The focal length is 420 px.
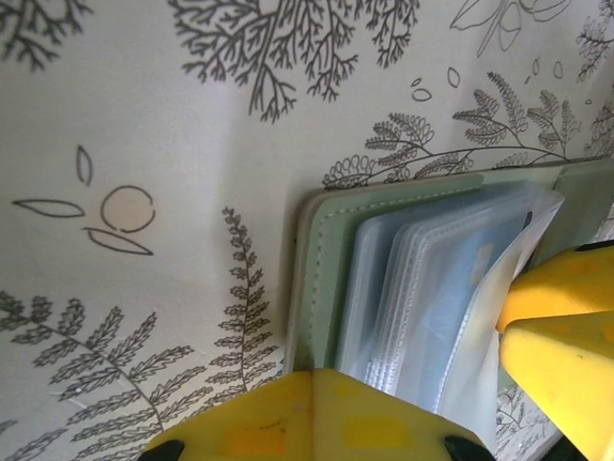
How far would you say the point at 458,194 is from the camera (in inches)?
4.13

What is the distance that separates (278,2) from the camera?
61mm

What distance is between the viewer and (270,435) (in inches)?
2.74

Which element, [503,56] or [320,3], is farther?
[503,56]

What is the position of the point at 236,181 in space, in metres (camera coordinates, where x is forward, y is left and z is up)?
(0.068, 0.011, 0.008)

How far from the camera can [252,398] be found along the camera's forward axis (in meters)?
0.08

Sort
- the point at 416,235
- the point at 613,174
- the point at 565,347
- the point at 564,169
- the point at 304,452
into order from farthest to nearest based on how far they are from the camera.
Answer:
the point at 613,174, the point at 564,169, the point at 565,347, the point at 416,235, the point at 304,452

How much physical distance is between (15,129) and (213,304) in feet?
0.13

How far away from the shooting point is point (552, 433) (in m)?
0.34

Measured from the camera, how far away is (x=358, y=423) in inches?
2.78

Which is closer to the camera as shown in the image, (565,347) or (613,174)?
(565,347)

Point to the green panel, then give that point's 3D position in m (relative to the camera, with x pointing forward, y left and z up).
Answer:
(324, 271), at (0.083, -0.004, -0.008)

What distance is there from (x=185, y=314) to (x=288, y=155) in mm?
33

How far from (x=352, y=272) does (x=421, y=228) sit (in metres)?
0.02

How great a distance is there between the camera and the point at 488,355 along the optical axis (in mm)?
140

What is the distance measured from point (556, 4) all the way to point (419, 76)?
5.1 cm

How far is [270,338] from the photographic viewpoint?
8.7cm

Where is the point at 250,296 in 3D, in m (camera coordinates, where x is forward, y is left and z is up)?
(0.080, 0.011, -0.013)
